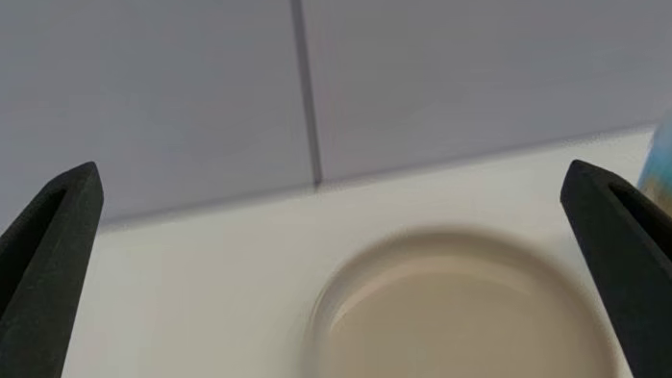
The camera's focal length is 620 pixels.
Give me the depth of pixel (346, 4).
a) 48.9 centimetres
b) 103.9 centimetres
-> a
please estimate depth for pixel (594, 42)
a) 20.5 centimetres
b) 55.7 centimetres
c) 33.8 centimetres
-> b
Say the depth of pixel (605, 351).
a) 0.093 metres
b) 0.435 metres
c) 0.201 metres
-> b
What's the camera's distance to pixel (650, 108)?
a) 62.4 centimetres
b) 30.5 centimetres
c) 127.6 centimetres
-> a
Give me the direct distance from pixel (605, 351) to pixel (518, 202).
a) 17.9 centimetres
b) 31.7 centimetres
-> a
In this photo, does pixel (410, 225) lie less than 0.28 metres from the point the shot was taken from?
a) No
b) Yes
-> a
